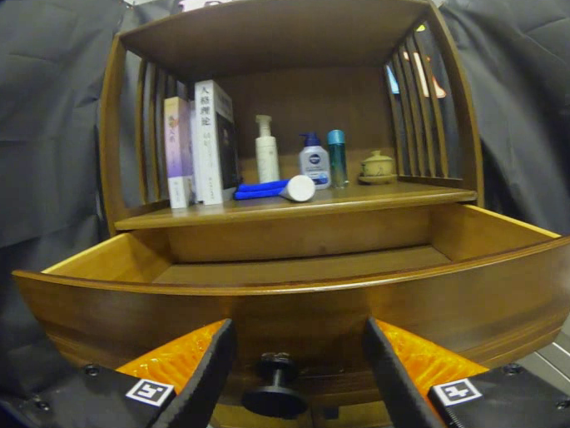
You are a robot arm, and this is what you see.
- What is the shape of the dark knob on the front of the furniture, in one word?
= Round
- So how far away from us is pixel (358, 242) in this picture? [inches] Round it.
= 19
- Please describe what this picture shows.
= A robot gripper with orange pads faces a piece of wooden furniture with an open, empty drawer, above which books, bottles and a small lidded pot rest on a shelf.
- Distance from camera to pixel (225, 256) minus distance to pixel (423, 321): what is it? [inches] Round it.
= 14
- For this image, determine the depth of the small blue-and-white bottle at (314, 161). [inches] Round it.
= 22
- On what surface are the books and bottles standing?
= They are standing on a brown wooden shelf.
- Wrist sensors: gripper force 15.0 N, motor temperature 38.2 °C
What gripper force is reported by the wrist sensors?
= The reported gripper force is 15.0 N.
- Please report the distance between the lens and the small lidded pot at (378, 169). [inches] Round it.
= 23
